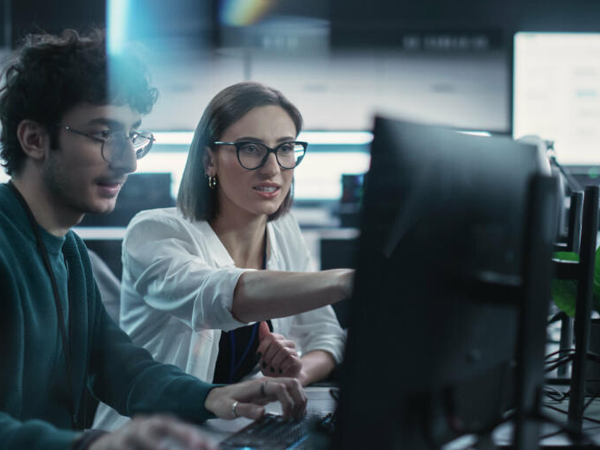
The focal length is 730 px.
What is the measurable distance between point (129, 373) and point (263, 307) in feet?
0.84

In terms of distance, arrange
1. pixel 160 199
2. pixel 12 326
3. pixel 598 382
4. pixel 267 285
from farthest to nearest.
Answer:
pixel 160 199
pixel 598 382
pixel 267 285
pixel 12 326

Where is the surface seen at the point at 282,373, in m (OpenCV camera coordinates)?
(-0.04, 0.32, 1.57)

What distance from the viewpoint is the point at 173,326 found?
165cm

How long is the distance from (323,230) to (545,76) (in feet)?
5.59

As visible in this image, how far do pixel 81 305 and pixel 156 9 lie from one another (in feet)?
12.6

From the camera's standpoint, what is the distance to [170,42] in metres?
4.71

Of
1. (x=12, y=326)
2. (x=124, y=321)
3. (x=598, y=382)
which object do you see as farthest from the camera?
(x=124, y=321)

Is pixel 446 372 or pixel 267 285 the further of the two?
pixel 267 285

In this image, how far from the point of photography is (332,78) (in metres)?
4.74

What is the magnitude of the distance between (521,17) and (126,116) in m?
4.10

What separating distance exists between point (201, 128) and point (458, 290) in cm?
116

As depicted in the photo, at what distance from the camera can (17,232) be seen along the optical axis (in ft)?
3.41

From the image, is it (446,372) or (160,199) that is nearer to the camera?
(446,372)

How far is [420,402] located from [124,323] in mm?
1182

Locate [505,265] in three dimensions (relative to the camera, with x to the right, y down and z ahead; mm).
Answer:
(207, 41, 746)

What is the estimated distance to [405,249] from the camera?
2.12 feet

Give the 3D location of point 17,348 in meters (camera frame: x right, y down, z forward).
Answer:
(-0.39, 0.17, 1.00)

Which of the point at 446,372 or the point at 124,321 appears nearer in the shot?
the point at 446,372

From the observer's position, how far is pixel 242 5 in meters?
4.69

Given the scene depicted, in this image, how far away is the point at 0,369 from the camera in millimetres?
985

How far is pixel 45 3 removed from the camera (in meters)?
4.64

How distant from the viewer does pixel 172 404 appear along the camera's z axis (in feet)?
3.87
